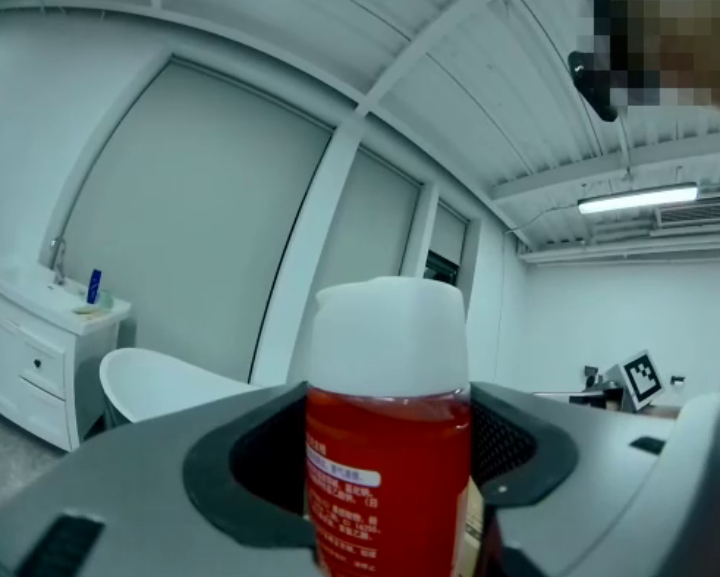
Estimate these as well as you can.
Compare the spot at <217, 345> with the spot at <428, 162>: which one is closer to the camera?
the spot at <217, 345>
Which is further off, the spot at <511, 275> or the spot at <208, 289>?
the spot at <511, 275>
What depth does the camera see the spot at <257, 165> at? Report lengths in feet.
4.5 feet
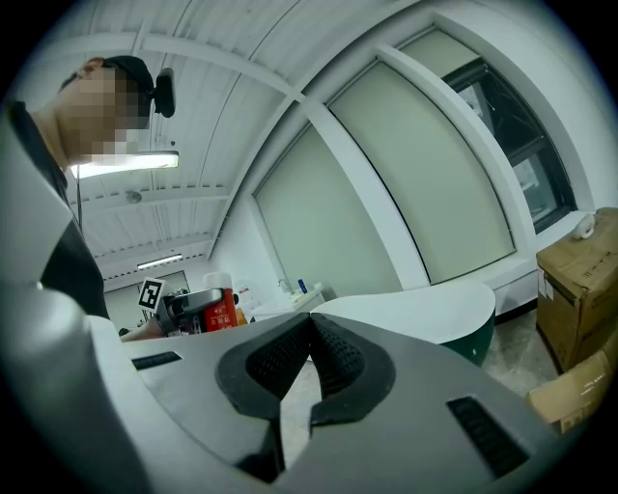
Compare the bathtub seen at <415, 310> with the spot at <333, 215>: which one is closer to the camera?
the bathtub seen at <415, 310>
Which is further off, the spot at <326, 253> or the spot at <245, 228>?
the spot at <245, 228>
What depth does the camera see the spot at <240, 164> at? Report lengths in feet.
6.4 feet
